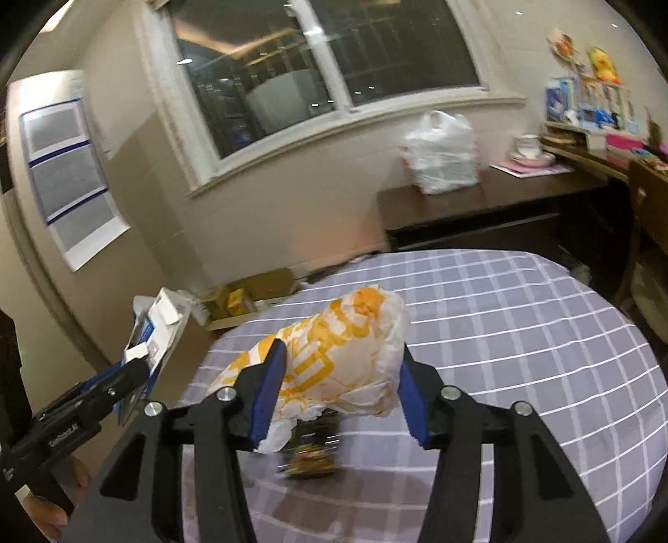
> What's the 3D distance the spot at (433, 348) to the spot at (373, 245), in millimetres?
927 mm
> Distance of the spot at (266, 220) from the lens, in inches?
44.1 in
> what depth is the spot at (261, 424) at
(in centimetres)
6.7 cm
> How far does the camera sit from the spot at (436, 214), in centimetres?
65.0 cm
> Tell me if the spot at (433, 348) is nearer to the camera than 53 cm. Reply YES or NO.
YES
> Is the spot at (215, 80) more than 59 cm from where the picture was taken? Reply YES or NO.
YES
